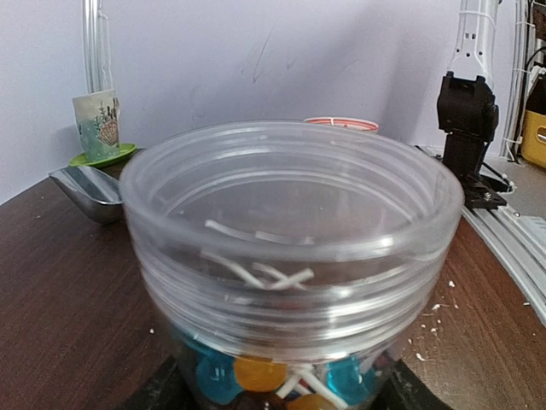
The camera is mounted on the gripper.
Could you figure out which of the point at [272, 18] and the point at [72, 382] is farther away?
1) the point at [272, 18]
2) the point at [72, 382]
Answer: 1
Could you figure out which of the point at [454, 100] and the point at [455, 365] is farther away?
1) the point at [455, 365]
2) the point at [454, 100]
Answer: 2
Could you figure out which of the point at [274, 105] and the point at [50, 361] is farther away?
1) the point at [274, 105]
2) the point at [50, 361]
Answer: 1
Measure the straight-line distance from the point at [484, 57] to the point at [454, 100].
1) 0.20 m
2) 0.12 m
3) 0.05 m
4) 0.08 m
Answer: 4
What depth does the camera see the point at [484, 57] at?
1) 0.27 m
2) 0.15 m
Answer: 1
